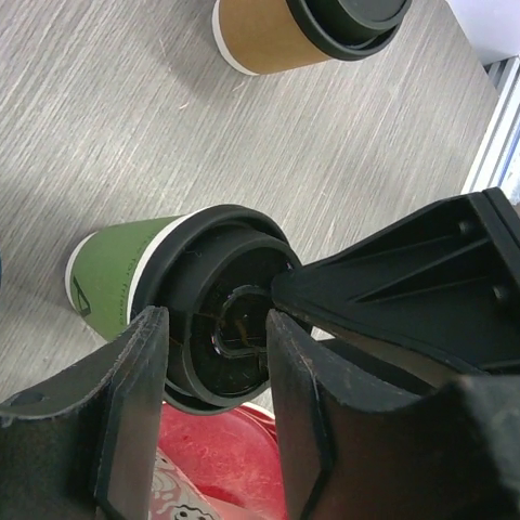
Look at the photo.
Ignoring sideways offset, the black lid at pixel [350, 29] is ahead of the fingertips along the gripper's axis by 0.15 meters.
